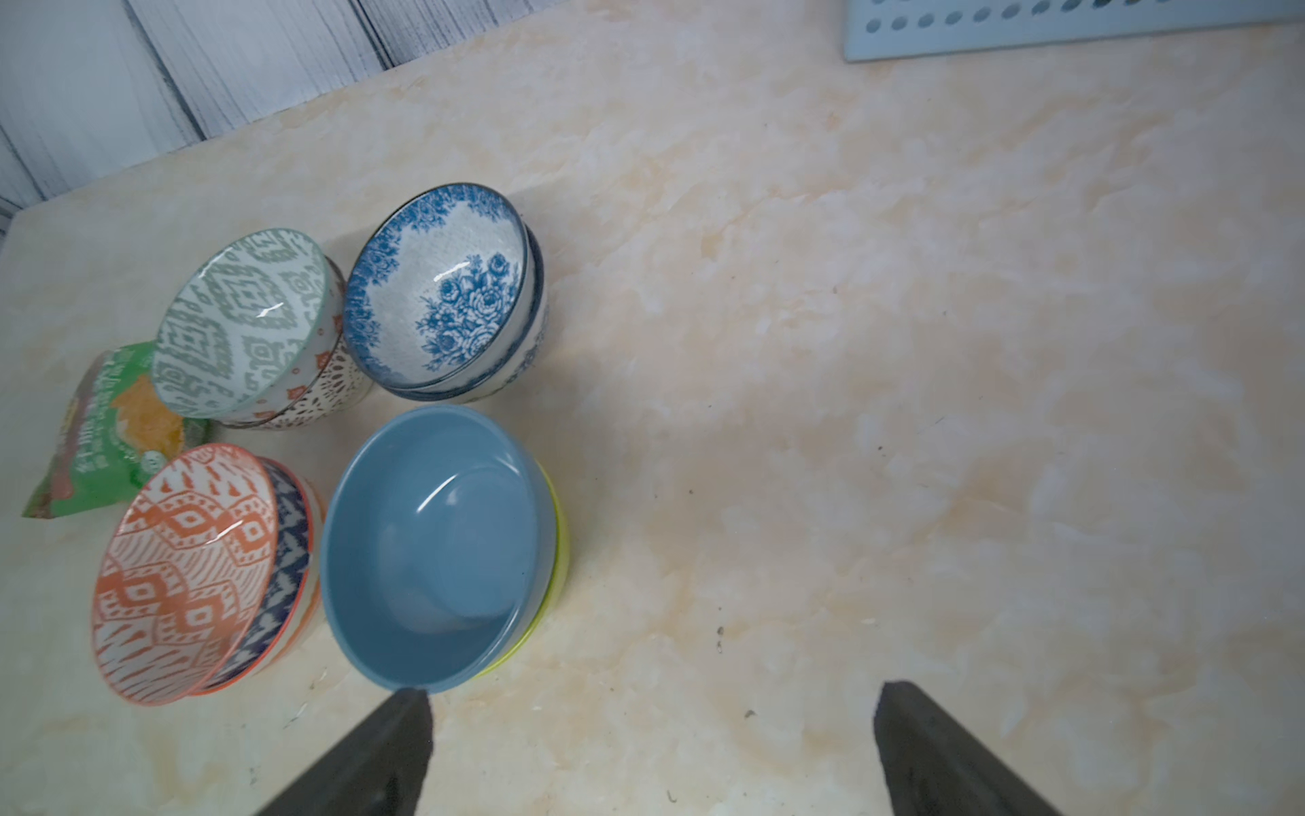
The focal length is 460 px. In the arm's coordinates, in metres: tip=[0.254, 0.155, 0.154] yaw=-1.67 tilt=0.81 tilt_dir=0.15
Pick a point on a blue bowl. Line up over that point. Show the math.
Blue bowl: at (442, 519)
Where the gripper would land: (719, 626)
Offset right in the image: about -0.143 m
Offset up in the image: about 0.047 m
Image right, in the arm's axes = (cos(yaw), sin(yaw)) = (cos(-1.67), sin(-1.67)) = (-0.099, -0.995)
Image up, in the arm's axes = (-sin(yaw), cos(yaw)) = (0.995, -0.099)
Move = offset right * image right + offset up * image up = -0.143 * (-0.099, -0.995) + 0.047 * (0.995, -0.099) = (0.061, 0.138) m
Target = tip + move = (0.254, 0.155) + (0.061, 0.138) = (0.315, 0.293) m
Length of the move = sqrt(0.061^2 + 0.138^2) = 0.151 m
Lined up before the move (within 0.02 m)? 0.151 >= 0.02, so no
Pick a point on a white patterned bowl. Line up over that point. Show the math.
White patterned bowl: at (437, 298)
Where the gripper would land: (719, 626)
Offset right in the image: about -0.173 m
Offset up in the image: about 0.182 m
Image right, in the arm's axes = (cos(yaw), sin(yaw)) = (cos(-1.67), sin(-1.67)) = (-0.099, -0.995)
Image up, in the arm's axes = (-sin(yaw), cos(yaw)) = (0.995, -0.099)
Move = offset right * image right + offset up * image up = -0.173 * (-0.099, -0.995) + 0.182 * (0.995, -0.099) = (0.198, 0.154) m
Target = tip + move = (0.254, 0.155) + (0.198, 0.154) = (0.452, 0.309) m
Length of the move = sqrt(0.198^2 + 0.154^2) = 0.251 m
Lined up before the move (within 0.02 m)? 0.251 >= 0.02, so no
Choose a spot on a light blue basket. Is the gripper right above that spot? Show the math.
Light blue basket: at (890, 26)
Where the gripper would land: (719, 626)
Offset right in the image: about 0.119 m
Offset up in the image: about 0.319 m
Image right, in the arm's axes = (cos(yaw), sin(yaw)) = (cos(-1.67), sin(-1.67)) = (-0.099, -0.995)
Image up, in the arm's axes = (-sin(yaw), cos(yaw)) = (0.995, -0.099)
Move = offset right * image right + offset up * image up = 0.119 * (-0.099, -0.995) + 0.319 * (0.995, -0.099) = (0.306, -0.150) m
Target = tip + move = (0.254, 0.155) + (0.306, -0.150) = (0.560, 0.005) m
Length of the move = sqrt(0.306^2 + (-0.150)^2) = 0.341 m
Lined up (within 0.02 m)? 0.341 >= 0.02, so no
